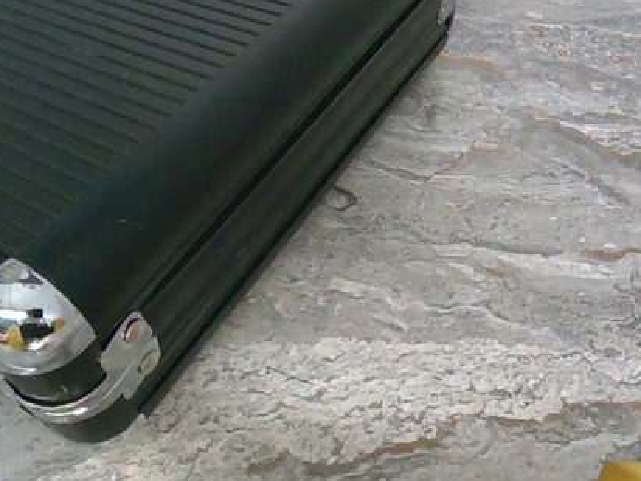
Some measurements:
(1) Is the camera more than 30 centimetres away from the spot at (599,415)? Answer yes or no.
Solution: No.
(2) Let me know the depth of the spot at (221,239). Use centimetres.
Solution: 14.2
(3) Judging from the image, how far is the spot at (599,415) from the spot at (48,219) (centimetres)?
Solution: 13.9
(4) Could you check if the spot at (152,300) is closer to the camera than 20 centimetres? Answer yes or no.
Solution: Yes.
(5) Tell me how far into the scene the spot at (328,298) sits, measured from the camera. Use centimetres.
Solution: 17.8
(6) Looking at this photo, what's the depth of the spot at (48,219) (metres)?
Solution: 0.115
